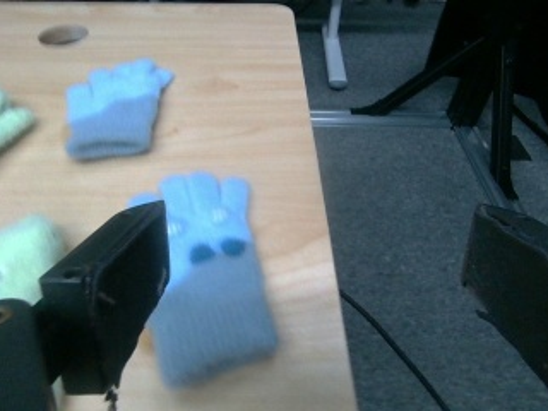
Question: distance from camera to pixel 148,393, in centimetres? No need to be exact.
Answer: About 17 cm.

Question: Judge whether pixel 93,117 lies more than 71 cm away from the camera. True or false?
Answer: False.

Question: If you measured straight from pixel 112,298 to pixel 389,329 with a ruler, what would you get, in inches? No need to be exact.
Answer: About 32 in.

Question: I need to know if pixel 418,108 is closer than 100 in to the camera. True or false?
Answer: True.

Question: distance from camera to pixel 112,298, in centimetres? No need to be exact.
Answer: About 7 cm.

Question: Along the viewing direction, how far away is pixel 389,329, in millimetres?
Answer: About 800 mm.

